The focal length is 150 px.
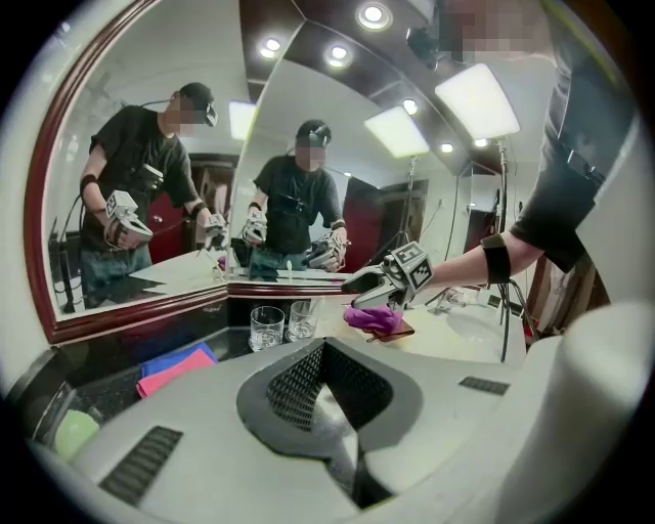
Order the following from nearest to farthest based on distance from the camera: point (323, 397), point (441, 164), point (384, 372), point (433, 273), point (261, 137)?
point (384, 372), point (323, 397), point (433, 273), point (441, 164), point (261, 137)

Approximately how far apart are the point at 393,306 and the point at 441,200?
1.65 metres

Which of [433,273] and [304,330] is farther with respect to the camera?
[304,330]

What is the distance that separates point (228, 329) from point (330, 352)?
39.0cm

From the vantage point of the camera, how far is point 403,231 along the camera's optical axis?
101.2cm

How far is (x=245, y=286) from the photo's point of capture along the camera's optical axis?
36.9 centimetres

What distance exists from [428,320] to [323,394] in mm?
607

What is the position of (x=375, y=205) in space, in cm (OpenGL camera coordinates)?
(77.0, 79.7, -208.7)

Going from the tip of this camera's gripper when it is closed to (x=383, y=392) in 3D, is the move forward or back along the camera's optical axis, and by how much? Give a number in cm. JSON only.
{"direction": "back", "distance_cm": 5.9}

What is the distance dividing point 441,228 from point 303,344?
5.896ft

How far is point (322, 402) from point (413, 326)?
48.8cm

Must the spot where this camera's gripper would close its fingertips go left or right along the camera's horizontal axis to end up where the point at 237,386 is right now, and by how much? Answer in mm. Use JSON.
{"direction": "left", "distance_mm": 42}

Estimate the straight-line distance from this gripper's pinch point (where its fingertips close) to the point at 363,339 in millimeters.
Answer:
308

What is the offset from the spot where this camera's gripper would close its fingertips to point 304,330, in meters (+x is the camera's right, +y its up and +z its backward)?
(-0.053, -0.127, -0.263)

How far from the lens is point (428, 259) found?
0.923 ft

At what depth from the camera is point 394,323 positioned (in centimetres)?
37.6

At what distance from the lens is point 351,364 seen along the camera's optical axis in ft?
0.24

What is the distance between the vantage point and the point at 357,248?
2102mm

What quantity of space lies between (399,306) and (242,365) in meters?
0.35

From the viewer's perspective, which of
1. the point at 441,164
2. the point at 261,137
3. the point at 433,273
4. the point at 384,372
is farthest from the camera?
the point at 261,137

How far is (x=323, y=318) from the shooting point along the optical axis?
1.614 feet

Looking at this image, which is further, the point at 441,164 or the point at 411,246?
the point at 441,164

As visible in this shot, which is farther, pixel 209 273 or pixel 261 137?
pixel 261 137

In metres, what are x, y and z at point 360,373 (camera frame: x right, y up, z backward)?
(0.020, -0.058, -0.067)

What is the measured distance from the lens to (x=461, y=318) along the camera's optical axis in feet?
2.10

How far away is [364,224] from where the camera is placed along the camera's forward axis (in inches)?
81.95

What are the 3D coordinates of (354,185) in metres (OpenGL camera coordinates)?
(0.432, 0.984, -1.887)
